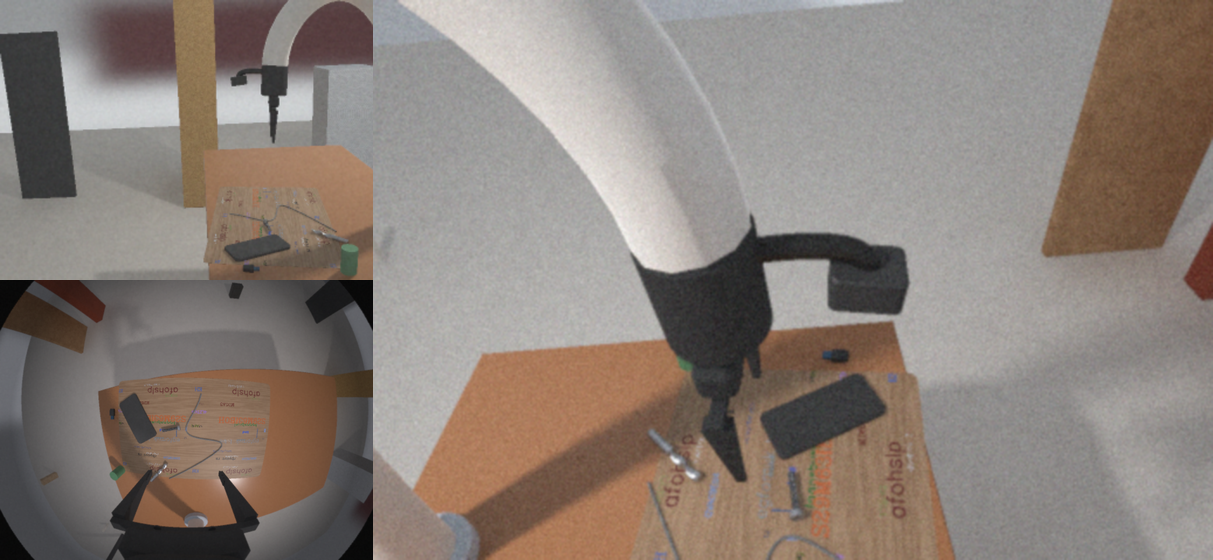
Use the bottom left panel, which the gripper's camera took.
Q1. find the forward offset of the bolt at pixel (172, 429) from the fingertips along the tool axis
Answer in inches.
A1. 8.3 inches

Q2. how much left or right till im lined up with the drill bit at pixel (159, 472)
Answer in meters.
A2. left: 0.086 meters

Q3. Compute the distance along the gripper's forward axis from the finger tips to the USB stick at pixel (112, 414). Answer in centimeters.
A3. 22.6 centimeters

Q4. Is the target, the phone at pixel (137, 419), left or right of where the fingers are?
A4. left

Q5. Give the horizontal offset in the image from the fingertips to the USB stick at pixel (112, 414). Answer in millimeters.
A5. left: 236 millimeters

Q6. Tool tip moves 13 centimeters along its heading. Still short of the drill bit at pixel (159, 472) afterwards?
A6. yes

